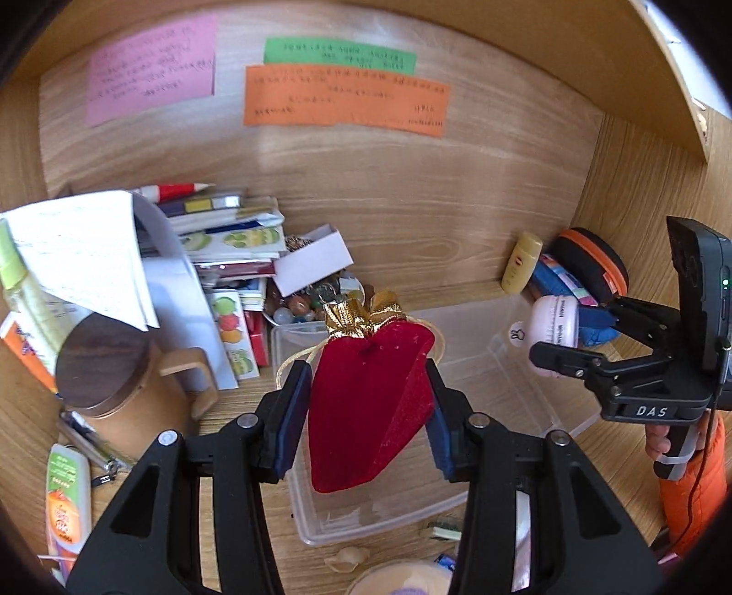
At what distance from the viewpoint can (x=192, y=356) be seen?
0.532 feet

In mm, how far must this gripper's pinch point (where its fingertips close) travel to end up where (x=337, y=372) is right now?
14

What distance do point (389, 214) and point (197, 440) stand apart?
0.30 meters

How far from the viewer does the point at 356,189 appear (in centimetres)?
28.7

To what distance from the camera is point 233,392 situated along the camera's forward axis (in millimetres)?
239

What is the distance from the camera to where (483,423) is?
0.236ft

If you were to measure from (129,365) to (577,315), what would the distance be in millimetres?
289

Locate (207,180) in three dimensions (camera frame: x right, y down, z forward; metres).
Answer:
(-0.157, -0.114, 0.229)

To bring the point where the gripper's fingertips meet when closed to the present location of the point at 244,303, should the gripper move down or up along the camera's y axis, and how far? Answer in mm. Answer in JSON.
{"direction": "up", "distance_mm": 29}

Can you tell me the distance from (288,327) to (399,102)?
24.0cm

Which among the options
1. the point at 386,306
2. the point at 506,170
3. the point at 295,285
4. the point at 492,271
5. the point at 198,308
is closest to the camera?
the point at 386,306

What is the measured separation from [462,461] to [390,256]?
30.4 cm

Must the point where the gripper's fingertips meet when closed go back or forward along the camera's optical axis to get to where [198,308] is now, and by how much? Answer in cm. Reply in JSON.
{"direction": "forward", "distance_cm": 4.3}

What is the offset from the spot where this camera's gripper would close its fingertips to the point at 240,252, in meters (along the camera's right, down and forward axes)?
(-0.087, -0.065, 0.050)

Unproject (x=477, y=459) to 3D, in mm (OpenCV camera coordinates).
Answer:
(31, 45, 63)

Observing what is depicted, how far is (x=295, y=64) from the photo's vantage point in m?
0.18

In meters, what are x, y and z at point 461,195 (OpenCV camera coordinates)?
(0.122, -0.128, 0.326)

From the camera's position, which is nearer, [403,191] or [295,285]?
[295,285]

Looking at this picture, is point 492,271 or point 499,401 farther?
point 492,271

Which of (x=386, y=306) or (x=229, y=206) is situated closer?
(x=386, y=306)

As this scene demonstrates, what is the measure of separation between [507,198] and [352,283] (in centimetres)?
25.4

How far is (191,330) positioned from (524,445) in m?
0.22

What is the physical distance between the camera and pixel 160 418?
14.2 centimetres

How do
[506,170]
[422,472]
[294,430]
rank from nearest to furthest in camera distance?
[294,430] < [422,472] < [506,170]

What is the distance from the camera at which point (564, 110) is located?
265 millimetres

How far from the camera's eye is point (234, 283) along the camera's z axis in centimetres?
20.5

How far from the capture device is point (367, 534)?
0.352 ft
